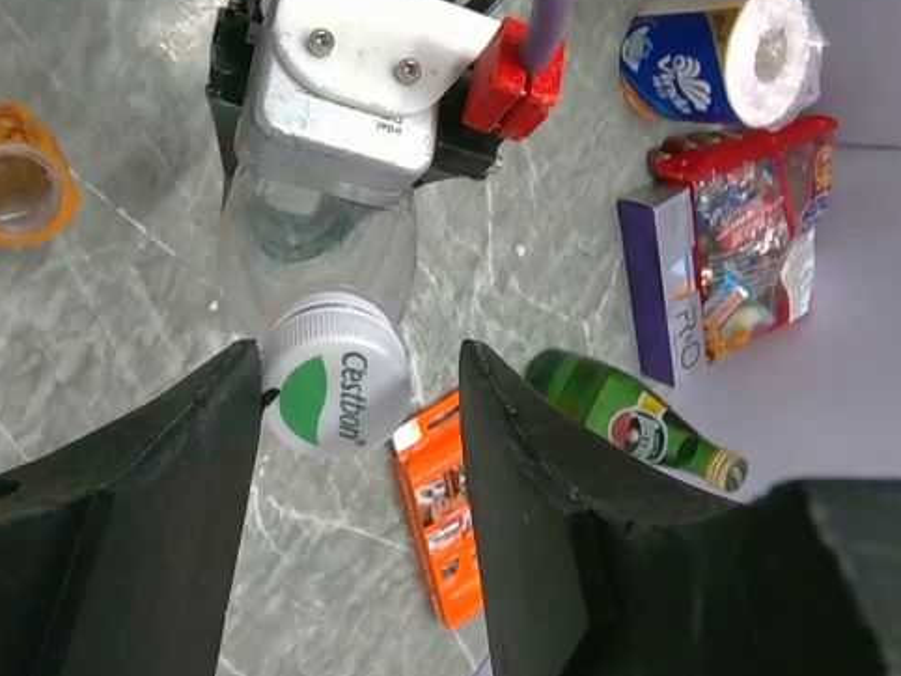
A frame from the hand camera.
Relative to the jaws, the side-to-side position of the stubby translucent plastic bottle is 1.2cm left.
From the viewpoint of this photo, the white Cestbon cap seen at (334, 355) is 14.9cm away.
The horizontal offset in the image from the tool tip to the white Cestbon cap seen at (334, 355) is 0.5cm left.
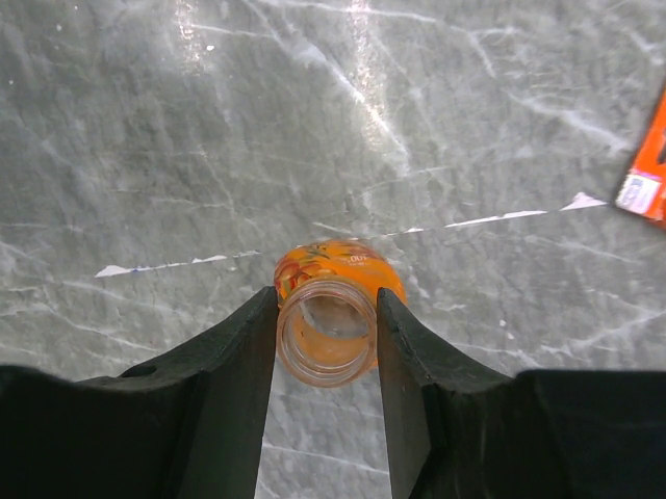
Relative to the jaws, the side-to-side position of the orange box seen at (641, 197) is 18.3cm right.
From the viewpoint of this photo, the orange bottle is 16.3cm away.
